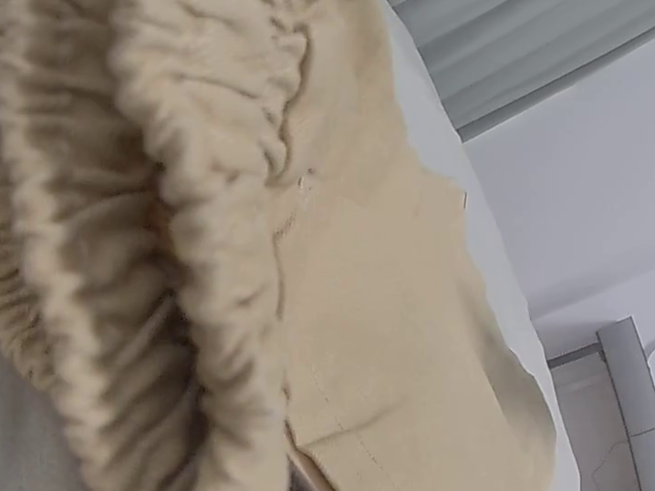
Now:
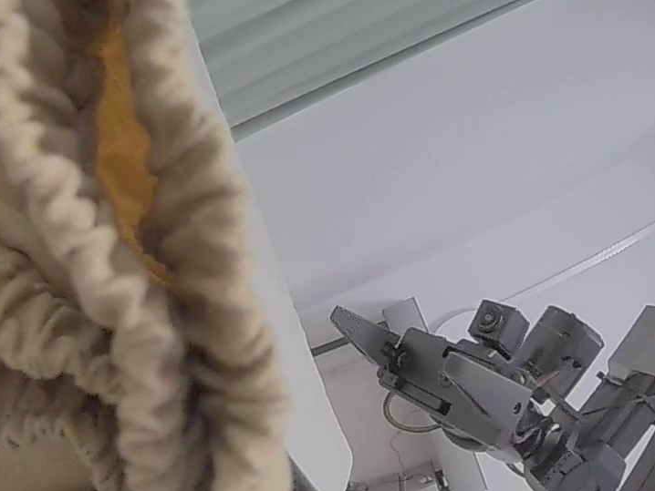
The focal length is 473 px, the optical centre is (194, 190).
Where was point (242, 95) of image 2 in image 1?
[467, 95]
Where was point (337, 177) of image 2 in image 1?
[555, 185]
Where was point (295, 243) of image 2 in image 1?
[511, 255]
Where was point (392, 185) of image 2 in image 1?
[614, 192]
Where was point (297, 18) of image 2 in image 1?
[512, 19]
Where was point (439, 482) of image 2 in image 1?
out of view
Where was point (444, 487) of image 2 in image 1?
out of view
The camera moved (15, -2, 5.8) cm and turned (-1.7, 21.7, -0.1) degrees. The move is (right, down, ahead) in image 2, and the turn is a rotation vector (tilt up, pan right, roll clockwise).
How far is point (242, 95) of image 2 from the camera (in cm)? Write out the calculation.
Match in image 1: (467, 95)
Lens distortion: too large to triangulate
Depth by eye ≈ 206.2 cm
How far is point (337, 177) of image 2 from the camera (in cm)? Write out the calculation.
Match in image 1: (555, 185)
Lens distortion: too large to triangulate
Depth by eye ≈ 212.6 cm
